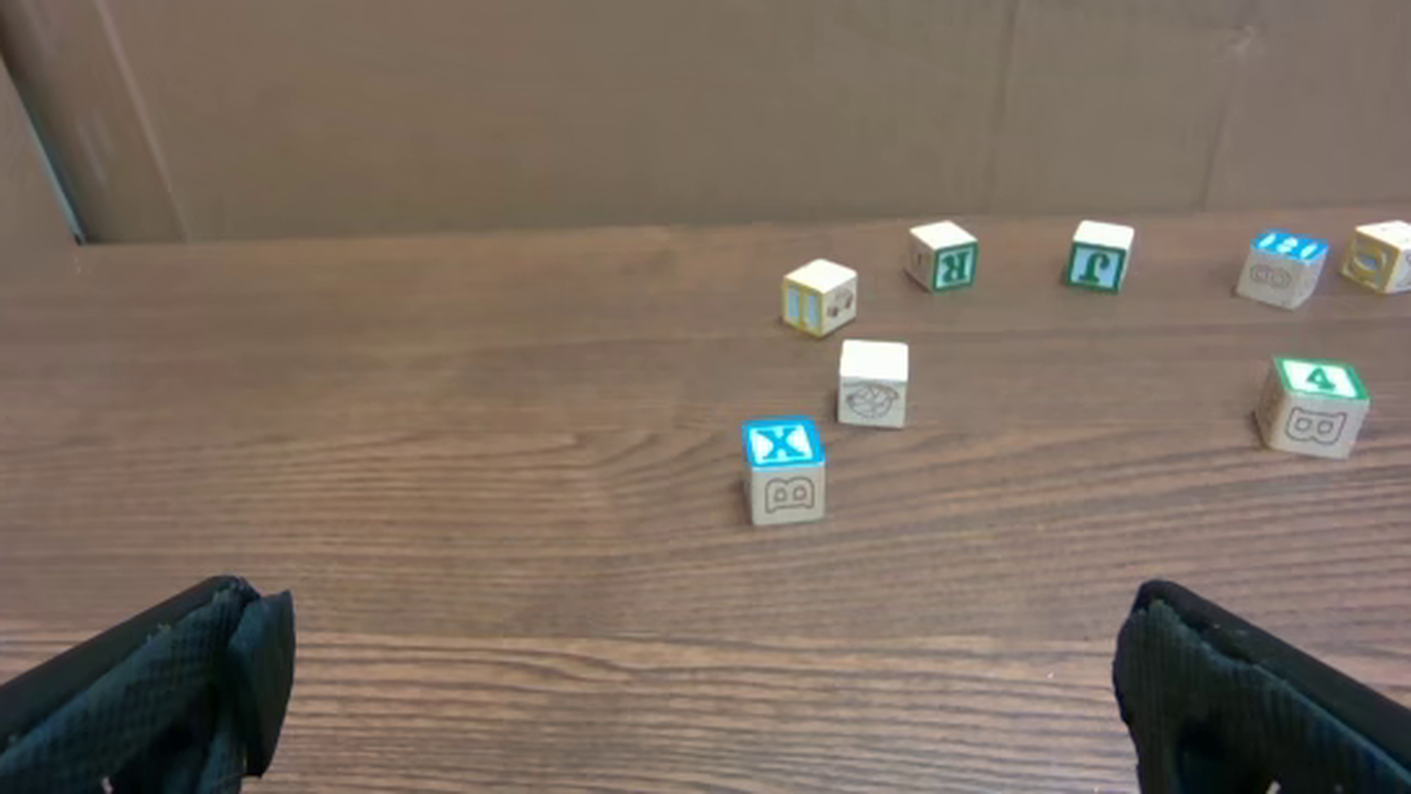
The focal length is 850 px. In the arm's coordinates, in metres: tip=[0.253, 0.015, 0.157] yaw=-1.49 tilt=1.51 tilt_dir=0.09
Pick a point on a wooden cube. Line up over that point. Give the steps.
Wooden cube: at (1311, 406)
Going straight down, the gripper lands: below the picture
Gap right in the picture ≈ 0.263 m
Gap up in the picture ≈ 0.226 m
Picture right, in the arm's axes = (cos(yaw), sin(yaw)) = (cos(-1.49), sin(-1.49)) = (0.081, -0.997)
Picture up, in the arm's axes = (-sin(yaw), cos(yaw)) = (0.997, 0.081)
Move = gap right * picture right + gap up * picture up = 0.263 * (0.081, -0.997) + 0.226 * (0.997, 0.081) = (0.247, -0.244) m
New position = tip + move = (0.253, 0.015) + (0.247, -0.244) = (0.500, -0.229) m
Distance to move = sqrt(0.247^2 + (-0.244)^2) = 0.347 m
Lined up before the move (within 0.02 m)? 0.347 >= 0.02, so no
